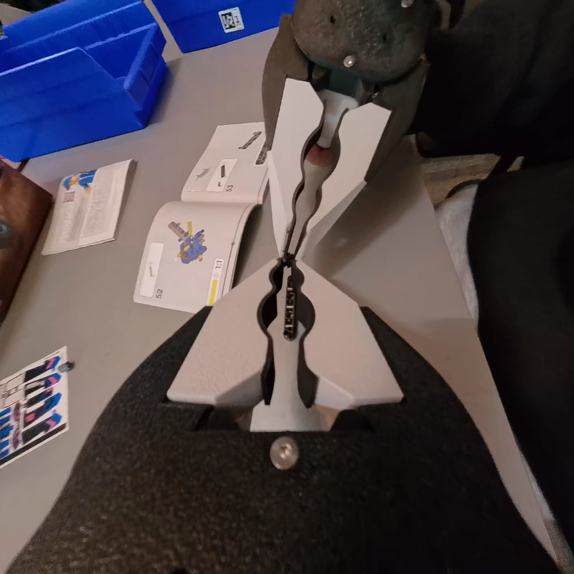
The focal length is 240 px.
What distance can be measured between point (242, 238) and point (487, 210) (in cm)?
24.1

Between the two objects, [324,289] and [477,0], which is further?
[477,0]

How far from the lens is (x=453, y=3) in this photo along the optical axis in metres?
0.76

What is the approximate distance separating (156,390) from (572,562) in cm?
25.8

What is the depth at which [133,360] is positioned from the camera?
21.4 cm

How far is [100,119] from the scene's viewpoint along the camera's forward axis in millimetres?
356

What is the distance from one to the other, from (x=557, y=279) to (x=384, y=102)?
0.17 meters

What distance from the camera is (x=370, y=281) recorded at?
198mm

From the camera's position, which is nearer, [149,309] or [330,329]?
[330,329]

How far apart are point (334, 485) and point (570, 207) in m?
0.27

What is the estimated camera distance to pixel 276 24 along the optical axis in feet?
1.53

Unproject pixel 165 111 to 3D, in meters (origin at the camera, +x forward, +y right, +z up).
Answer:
(0.382, -0.192, 0.279)

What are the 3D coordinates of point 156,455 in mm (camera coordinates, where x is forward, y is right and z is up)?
(50, -27, -35)

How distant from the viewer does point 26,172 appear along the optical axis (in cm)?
39.8

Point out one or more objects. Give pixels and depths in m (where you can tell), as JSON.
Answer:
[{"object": "open instruction booklet", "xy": [186, 254], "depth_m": 0.233}, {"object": "black beam", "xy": [290, 307]}, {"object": "grey table", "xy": [93, 311], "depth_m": 0.247}]

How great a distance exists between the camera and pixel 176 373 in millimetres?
70

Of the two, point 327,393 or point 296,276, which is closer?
point 327,393

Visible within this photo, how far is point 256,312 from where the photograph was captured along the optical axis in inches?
3.66
